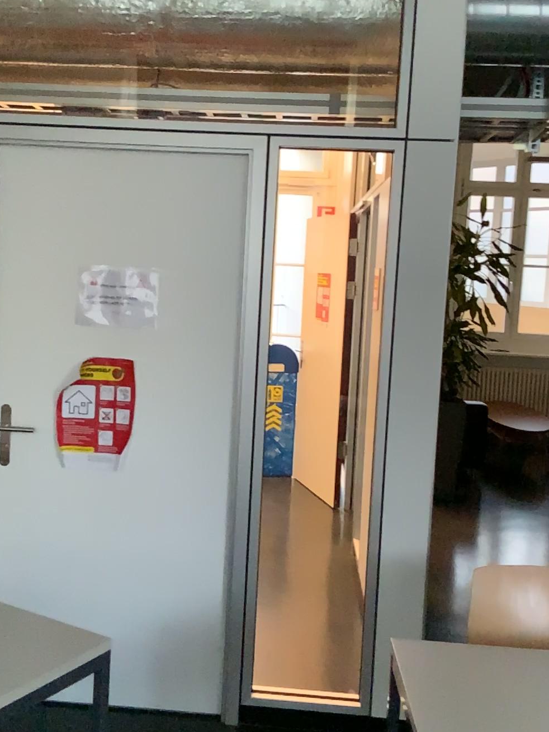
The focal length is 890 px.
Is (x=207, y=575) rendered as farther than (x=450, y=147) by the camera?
Yes

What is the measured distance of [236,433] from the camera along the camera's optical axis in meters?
3.20

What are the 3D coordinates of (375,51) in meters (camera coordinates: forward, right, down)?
(3.42, 0.39, -1.22)

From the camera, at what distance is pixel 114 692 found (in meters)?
3.38

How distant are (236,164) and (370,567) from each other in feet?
5.02

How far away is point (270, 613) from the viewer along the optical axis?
4387 millimetres

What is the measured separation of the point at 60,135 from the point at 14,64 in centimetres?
63

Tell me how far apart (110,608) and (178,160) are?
1682 mm

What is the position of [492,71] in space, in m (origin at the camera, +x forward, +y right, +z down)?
(3.88, 0.95, -1.28)

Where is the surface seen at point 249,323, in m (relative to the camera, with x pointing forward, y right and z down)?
(3.15, -0.09, -0.15)

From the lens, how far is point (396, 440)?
317 cm

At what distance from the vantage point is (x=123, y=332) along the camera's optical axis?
10.7 feet

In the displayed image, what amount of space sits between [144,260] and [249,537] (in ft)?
3.53

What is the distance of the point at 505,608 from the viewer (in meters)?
2.73

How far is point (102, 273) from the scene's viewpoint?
10.6 feet

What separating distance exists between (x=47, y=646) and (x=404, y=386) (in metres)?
1.50

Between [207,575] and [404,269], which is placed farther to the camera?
[207,575]

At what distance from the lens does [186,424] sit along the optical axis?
328 centimetres

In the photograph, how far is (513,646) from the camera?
2637mm

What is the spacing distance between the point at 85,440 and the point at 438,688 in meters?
1.68
